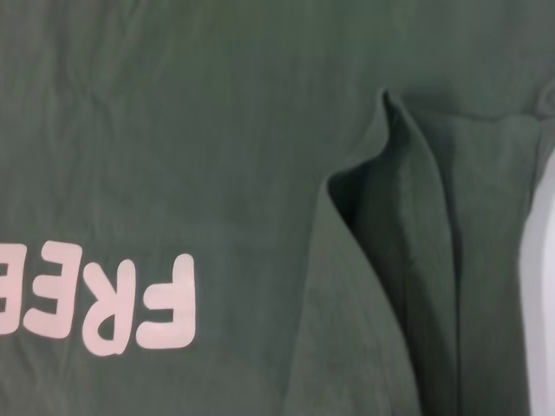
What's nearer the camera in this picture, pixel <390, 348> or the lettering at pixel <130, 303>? pixel <390, 348>
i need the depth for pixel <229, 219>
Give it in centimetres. about 26 centimetres
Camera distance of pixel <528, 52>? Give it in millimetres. about 221 millimetres
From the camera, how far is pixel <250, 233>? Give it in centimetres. about 26 centimetres
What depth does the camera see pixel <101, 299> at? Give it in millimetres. about 286 millimetres
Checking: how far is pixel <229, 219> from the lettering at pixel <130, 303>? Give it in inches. about 3 inches
